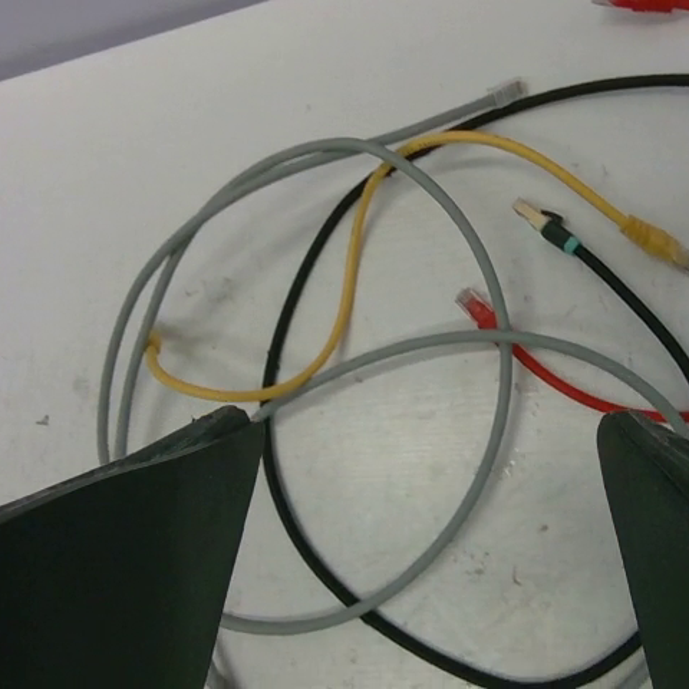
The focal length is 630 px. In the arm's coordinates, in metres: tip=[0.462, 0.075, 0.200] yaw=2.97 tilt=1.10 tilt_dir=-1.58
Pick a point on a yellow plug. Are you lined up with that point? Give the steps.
Yellow plug: at (656, 243)
Going straight down, the gripper lands at: (541, 447)
Offset right in the picture ≈ 0.063 m
Offset up in the picture ≈ 0.099 m
Picture right, in the arm's axes = (cos(yaw), sin(yaw)) = (cos(2.97), sin(2.97)) = (-0.985, 0.171)
Picture up, in the arm's axes = (-sin(yaw), cos(yaw)) = (-0.171, -0.985)
Move = offset right × picture right + offset up × picture up = 0.063 × (-0.985, 0.171) + 0.099 × (-0.171, -0.985) = (-0.079, -0.087) m
Goal = tip + move = (0.462, 0.075) + (-0.079, -0.087) = (0.383, -0.012) m
Length of the move = √((-0.079)² + (-0.087)²) = 0.118 m
Lined up (within 0.02 m)? 0.118 ≥ 0.02, so no
